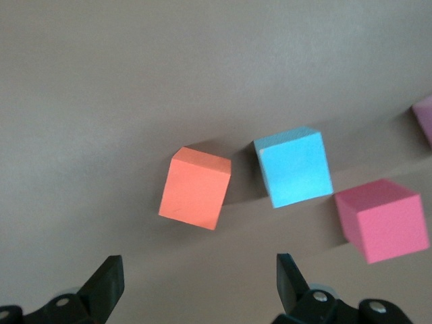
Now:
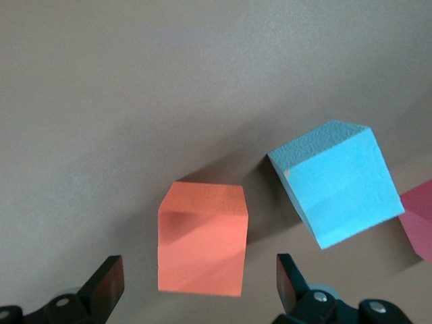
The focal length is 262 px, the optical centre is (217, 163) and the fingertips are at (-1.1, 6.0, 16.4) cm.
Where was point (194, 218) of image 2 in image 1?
[193, 169]
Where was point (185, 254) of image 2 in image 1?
[182, 193]
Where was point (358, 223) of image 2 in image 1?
[302, 194]
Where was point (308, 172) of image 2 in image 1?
[275, 153]
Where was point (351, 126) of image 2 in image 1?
[311, 130]
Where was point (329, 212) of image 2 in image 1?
[284, 183]
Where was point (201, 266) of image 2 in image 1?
[191, 203]
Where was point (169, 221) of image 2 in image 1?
[177, 167]
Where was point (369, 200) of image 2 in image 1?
[311, 180]
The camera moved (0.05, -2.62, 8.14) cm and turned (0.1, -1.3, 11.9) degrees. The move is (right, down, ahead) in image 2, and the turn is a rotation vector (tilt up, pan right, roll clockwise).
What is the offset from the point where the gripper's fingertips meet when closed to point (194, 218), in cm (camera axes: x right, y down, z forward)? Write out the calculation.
Same point in image 1: (193, 169)
Lens distortion: small
With the camera's turn undone = (193, 169) rotated by (-0.1, 1.3, -11.9) degrees = (201, 174)
Parallax in y = 174 - 218 = -44 px
Pixels from centre = 174 - 163 = 11 px
Depth = (focal length * move down - pixels from centre * move ahead) / parallax = (262 * (-2.62) - 11 * 8.14) / (-44) = (-686.44 - 89.54) / (-44) = -775.98 / (-44) = 17.6 cm
Right of the camera = (x - centre x) * depth / focal length = (194 - 217) * 17.6 / 262 = -1.5 cm
Down from the camera = (y - centre y) * depth / focal length = (218 - 163) * 17.6 / 262 = 3.7 cm
Offset = (right, down, depth) - fingertips = (-1.5, 3.7, 17.6) - (-1.1, 6.0, 16.4) = (-0.4, -2.3, 1.2) cm
Between the fingers? no
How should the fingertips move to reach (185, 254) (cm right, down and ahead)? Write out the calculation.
Same point in image 1: (182, 193)
Lens distortion: small
With the camera's turn undone = (182, 193) rotated by (-0.1, 1.3, -11.9) degrees = (195, 199)
Parallax in y = 199 - 254 = -55 px
Pixels from centre = 199 - 163 = 36 px
Depth = (focal length * move down - pixels from centre * move ahead) / parallax = (262 * (-2.62) - 36 * 8.14) / (-55) = (-686.44 - 293.04) / (-55) = -979.48 / (-55) = 17.8 cm
Right of the camera = (x - centre x) * depth / focal length = (185 - 217) * 17.8 / 262 = -2.2 cm
Down from the camera = (y - centre y) * depth / focal length = (254 - 163) * 17.8 / 262 = 6.2 cm
Offset = (right, down, depth) - fingertips = (-2.2, 6.2, 17.8) - (-1.1, 6.0, 16.4) = (-1.1, 0.2, 1.4) cm
Between the fingers? maybe
